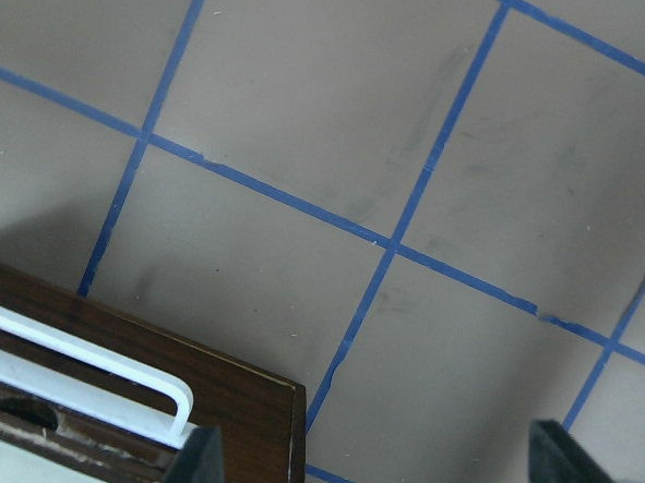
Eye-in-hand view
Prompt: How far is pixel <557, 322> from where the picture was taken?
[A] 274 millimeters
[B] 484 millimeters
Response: B

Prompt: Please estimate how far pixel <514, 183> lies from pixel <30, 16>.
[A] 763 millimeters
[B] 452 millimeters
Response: B

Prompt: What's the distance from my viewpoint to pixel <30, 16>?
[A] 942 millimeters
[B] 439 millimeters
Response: B

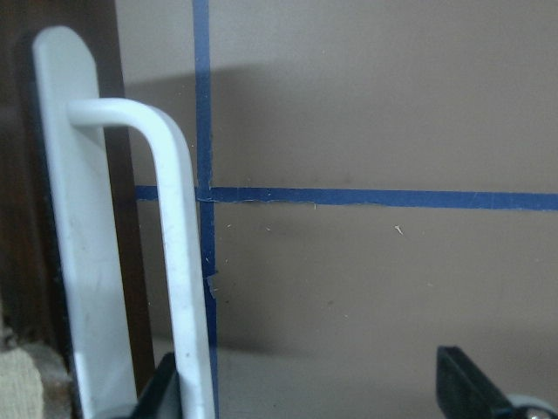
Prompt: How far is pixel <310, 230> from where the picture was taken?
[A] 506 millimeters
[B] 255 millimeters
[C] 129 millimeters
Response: B

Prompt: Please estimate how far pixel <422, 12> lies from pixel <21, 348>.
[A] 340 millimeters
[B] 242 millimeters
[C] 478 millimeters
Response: B

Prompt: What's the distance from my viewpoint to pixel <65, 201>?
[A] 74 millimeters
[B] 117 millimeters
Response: B

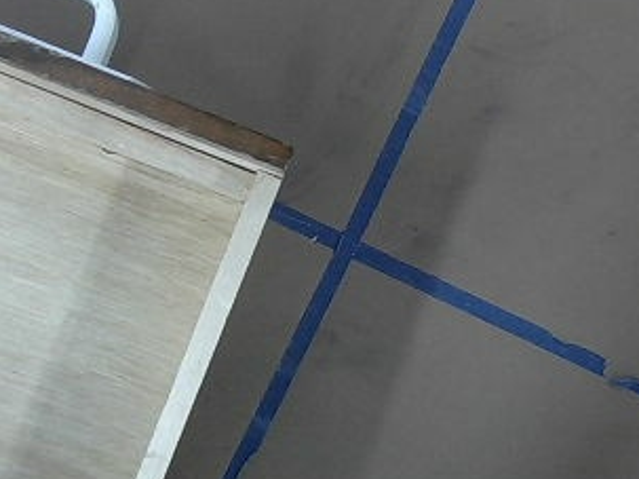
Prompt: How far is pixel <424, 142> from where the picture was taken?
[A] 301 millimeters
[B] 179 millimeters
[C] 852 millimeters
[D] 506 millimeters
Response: D

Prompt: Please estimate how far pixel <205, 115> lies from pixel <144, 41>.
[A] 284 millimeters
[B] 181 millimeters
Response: B

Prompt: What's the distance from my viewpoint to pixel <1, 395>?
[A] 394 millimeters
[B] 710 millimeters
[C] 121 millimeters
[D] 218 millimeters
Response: A

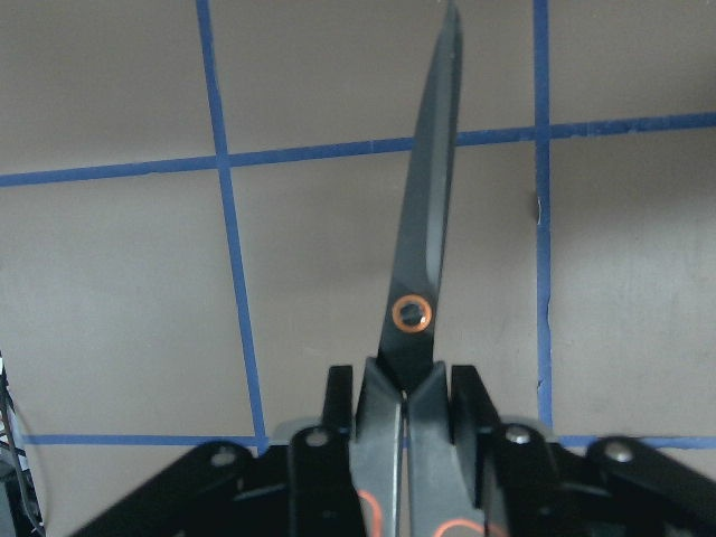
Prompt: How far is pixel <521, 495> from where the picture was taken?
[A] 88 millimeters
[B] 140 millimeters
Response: A

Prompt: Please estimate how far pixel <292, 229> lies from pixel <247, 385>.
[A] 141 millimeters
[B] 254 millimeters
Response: A

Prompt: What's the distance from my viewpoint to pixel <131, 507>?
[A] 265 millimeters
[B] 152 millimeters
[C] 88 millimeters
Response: C

